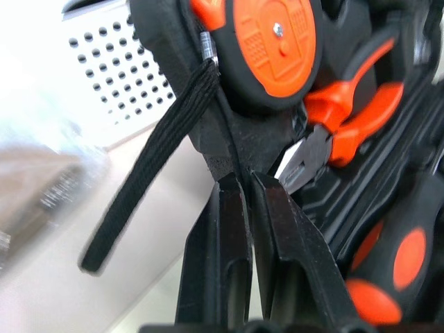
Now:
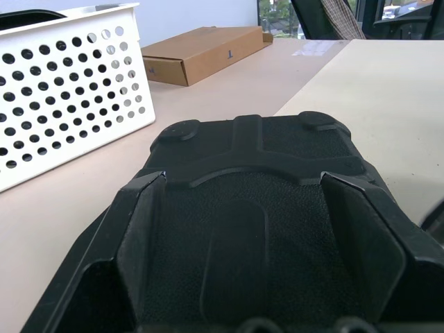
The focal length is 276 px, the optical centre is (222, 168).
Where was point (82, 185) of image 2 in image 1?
hidden
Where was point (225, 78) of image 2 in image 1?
hidden
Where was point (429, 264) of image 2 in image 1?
on the gripper
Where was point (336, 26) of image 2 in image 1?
out of view
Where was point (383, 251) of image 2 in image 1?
on the gripper
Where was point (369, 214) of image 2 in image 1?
on the gripper
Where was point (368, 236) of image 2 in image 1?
on the gripper
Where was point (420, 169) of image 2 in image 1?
out of view
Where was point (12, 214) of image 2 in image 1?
hidden
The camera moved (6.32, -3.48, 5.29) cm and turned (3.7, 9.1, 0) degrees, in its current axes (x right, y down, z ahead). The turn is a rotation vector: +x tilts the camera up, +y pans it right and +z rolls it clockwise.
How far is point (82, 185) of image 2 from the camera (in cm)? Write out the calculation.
Same point in image 1: hidden, so can't triangulate
Depth by eye ≈ 25.2 cm
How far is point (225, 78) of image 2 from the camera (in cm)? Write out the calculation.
Same point in image 1: hidden, so can't triangulate
Depth by eye ≈ 44.1 cm
